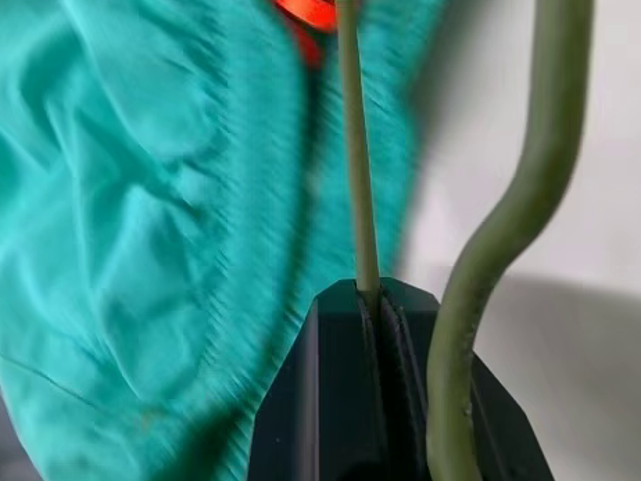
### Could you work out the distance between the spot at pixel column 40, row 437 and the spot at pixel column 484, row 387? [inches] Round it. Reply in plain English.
approx 6 inches

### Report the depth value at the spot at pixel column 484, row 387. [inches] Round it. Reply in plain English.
Maybe 3 inches.

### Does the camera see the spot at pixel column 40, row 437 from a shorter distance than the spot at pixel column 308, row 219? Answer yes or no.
no

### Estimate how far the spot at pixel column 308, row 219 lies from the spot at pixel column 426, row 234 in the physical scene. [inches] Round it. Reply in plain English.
Somewhere around 1 inch.

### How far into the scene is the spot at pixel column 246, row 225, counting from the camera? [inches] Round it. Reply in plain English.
I'd say 5 inches.

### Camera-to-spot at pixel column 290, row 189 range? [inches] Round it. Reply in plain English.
Looks like 5 inches.

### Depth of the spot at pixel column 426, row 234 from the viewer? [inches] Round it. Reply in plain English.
Roughly 4 inches from the viewpoint.

